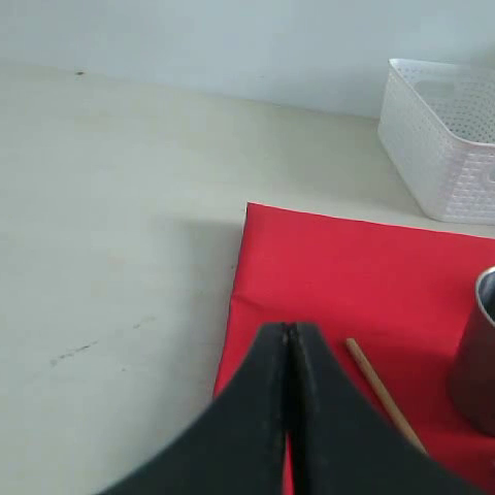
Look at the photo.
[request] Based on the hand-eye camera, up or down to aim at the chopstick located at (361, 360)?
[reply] Camera frame says down.
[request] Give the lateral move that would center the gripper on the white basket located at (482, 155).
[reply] About 16.7 cm to the right.
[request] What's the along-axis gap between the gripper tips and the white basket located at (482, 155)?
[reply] About 33.4 cm along the axis.
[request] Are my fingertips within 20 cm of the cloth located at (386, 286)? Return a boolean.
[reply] false
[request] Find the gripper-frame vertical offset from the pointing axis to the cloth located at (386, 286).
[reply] You'd move 10.9 cm down.
